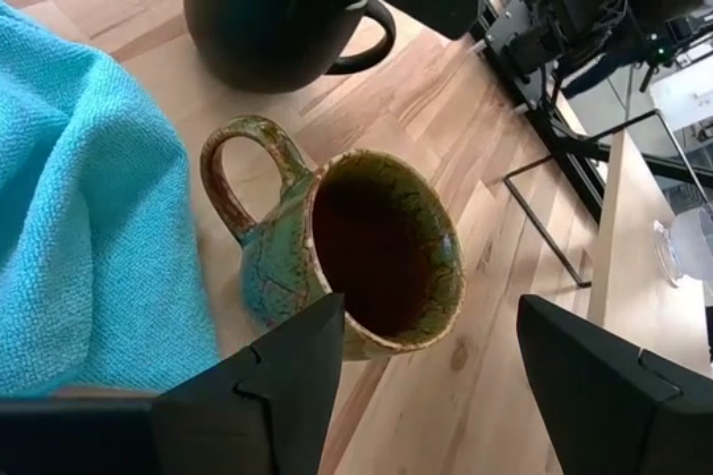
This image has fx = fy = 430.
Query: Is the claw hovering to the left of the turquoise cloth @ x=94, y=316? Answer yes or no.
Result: no
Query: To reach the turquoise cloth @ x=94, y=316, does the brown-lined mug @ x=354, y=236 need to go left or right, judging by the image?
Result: left
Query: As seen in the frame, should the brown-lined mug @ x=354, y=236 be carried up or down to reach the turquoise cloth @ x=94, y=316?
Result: down
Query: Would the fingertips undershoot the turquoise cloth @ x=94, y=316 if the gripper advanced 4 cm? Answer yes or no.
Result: yes
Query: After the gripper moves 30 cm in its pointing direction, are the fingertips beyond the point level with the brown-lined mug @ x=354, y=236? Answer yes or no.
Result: yes
